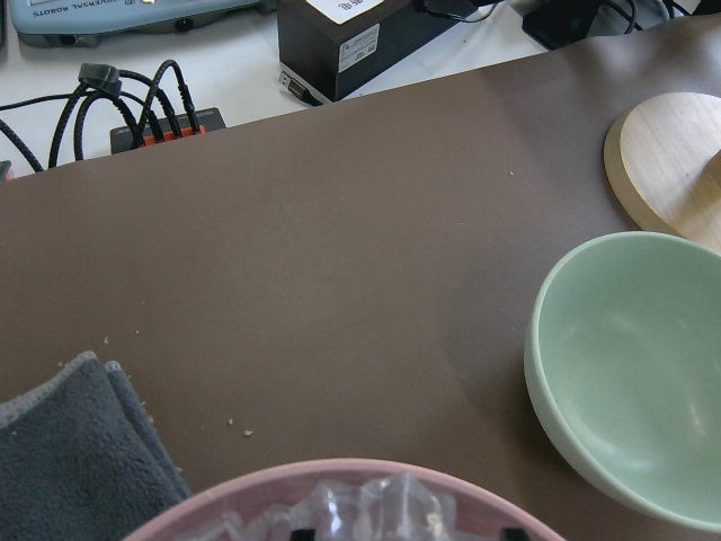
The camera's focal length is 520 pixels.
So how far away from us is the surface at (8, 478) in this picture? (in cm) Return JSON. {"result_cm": 22.3}
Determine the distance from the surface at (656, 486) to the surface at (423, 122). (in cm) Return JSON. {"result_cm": 25.1}
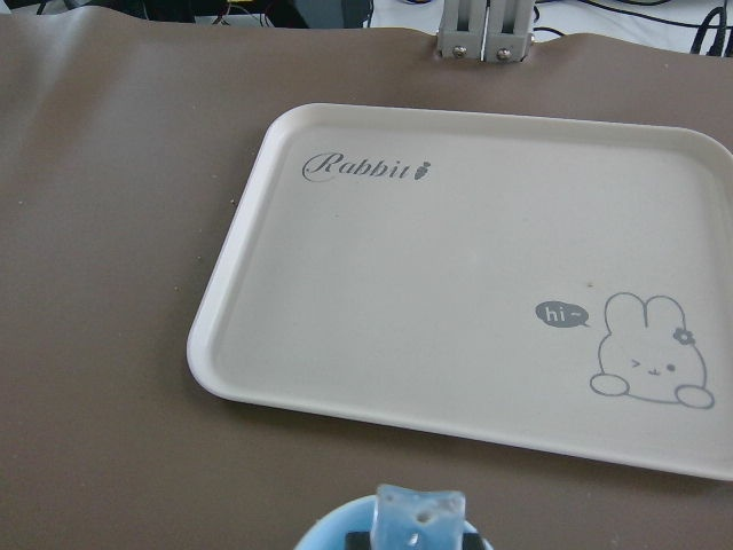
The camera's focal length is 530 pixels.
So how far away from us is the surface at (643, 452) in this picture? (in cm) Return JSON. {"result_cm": 25.7}
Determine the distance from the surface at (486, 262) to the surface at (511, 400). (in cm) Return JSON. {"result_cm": 8.4}
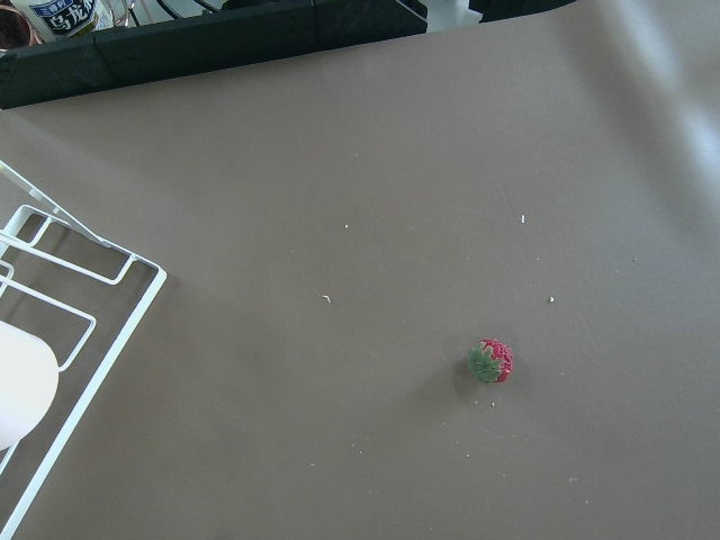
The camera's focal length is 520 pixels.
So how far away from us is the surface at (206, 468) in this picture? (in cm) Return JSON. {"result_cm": 37.1}
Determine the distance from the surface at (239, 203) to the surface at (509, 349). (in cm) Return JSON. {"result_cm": 24.5}
